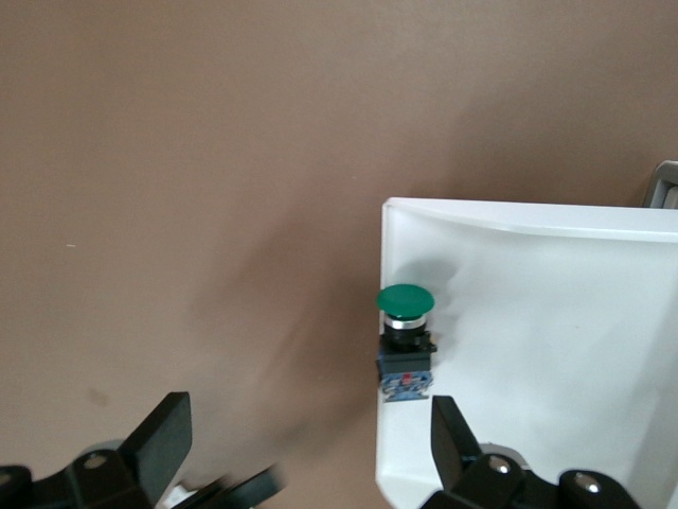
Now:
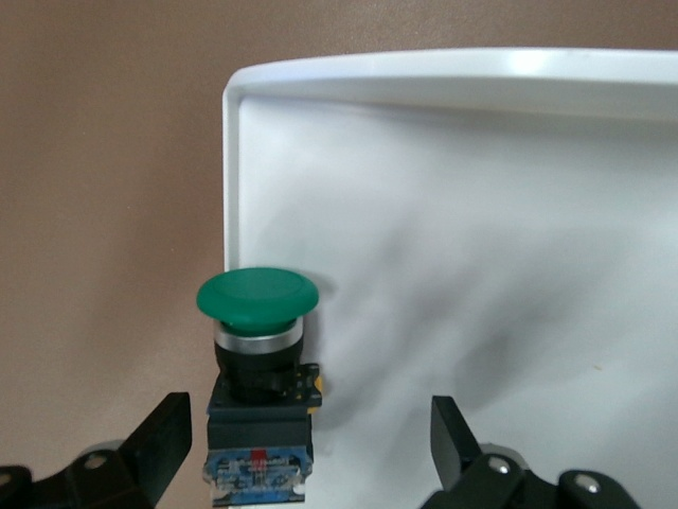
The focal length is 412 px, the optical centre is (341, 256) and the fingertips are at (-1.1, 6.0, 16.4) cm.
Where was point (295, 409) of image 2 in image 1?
[424, 354]
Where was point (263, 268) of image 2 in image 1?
[404, 285]
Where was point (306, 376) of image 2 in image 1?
[427, 337]
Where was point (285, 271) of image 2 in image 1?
[415, 287]
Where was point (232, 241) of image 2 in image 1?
[386, 268]
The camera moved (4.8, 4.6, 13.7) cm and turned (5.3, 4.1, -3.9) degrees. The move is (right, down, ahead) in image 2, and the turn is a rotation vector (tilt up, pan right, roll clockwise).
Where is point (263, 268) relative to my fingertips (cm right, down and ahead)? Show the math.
In image 1: (404, 285)
Lens distortion: small
With the camera's turn undone = (404, 285) rotated by (-5.3, -4.1, 3.9) degrees = (371, 327)
Disparity in x = 371 − 263 = 108 px
Pixels from centre = 371 − 341 = 30 px
Depth = (focal length × move right − pixels from centre × move ahead) / disparity = (412 × 4.8 − 30 × 13.7) / 108 = (1977.6 − 411) / 108 = 1566.6 / 108 = 14.5 cm
Right of the camera = (x − centre x) × depth / focal length = (263 − 341) × 14.5 / 412 = -2.7 cm
Down from the camera = (y − centre y) × depth / focal length = (268 − 256) × 14.5 / 412 = 0.4 cm
From the fingertips = (right, down, depth) − fingertips = (-2.7, 0.4, 14.5) − (-1.1, 6.0, 16.4) = (-1.6, -5.6, -1.9) cm
Between the fingers? no
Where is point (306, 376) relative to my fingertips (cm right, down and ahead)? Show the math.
In image 1: (427, 337)
Lens distortion: small
With the camera's turn undone = (427, 337) rotated by (-5.3, -4.1, 3.9) degrees = (391, 381)
Disparity in x = 391 − 306 = 85 px
Pixels from centre = 391 − 341 = 50 px
Depth = (focal length × move right − pixels from centre × move ahead) / disparity = (412 × 4.8 − 50 × 13.7) / 85 = (1977.6 − 685) / 85 = 1292.6 / 85 = 15.2 cm
Right of the camera = (x − centre x) × depth / focal length = (306 − 341) × 15.2 / 412 = -1.3 cm
Down from the camera = (y − centre y) × depth / focal length = (376 − 256) × 15.2 / 412 = 4.4 cm
From the fingertips = (right, down, depth) − fingertips = (-1.3, 4.4, 15.2) − (-1.1, 6.0, 16.4) = (-0.2, -1.6, -1.2) cm
Between the fingers? maybe
